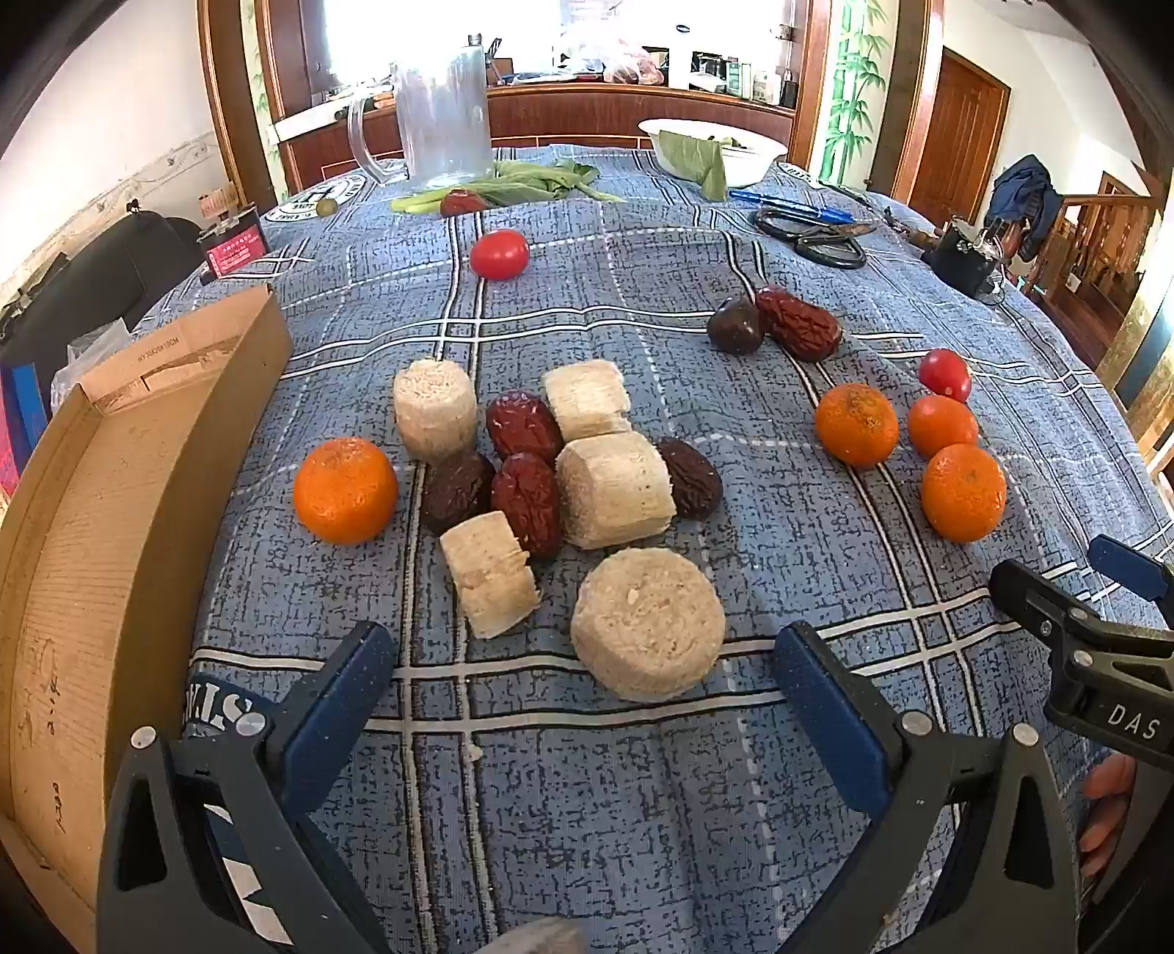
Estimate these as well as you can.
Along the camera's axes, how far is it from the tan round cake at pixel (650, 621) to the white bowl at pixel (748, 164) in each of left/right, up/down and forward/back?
Right: 135 millimetres / up: 323 millimetres / forward: 222 millimetres.

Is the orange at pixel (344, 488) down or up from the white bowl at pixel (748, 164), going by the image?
Down.

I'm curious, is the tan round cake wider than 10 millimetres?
Yes.

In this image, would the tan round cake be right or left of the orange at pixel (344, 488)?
Right.

